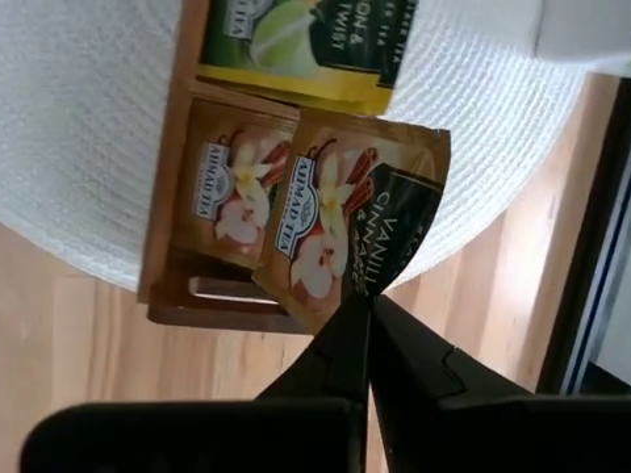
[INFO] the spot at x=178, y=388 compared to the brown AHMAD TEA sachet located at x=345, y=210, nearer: the brown AHMAD TEA sachet located at x=345, y=210
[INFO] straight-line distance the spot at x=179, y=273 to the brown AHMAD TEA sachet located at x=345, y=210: 3.3 inches
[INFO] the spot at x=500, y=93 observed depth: 9.5 inches
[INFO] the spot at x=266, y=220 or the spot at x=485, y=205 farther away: the spot at x=485, y=205
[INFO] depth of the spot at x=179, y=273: 6.6 inches
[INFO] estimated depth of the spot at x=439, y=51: 8.8 inches
